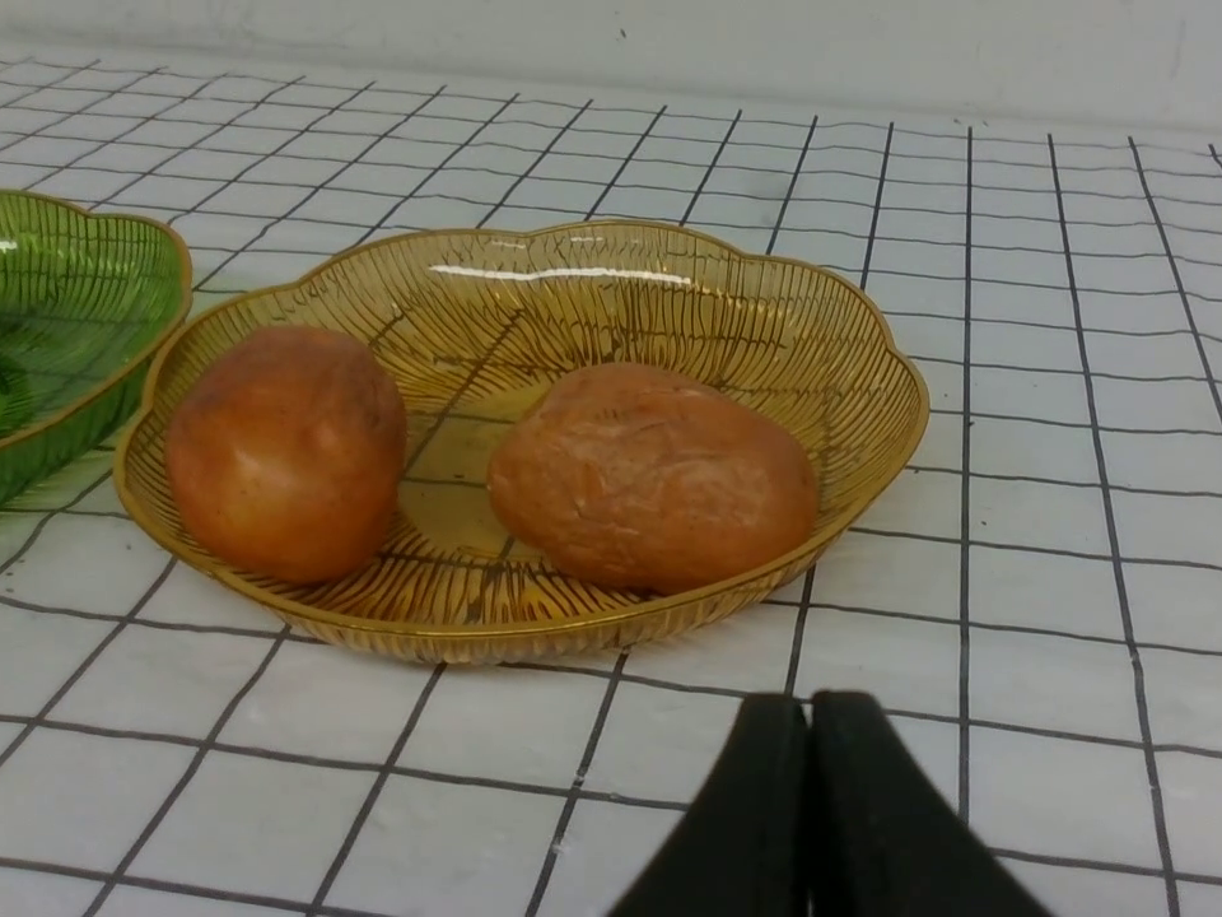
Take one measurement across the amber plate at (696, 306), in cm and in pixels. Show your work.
Physical span ≈ 24.0 cm
Opposite edges: (114, 467), (929, 419)
Span in pixels = sqrt((929 - 114)^2 + (467 - 419)^2) = 816 px
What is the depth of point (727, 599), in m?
0.31
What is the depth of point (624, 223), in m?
0.47
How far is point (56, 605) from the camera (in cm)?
34.0
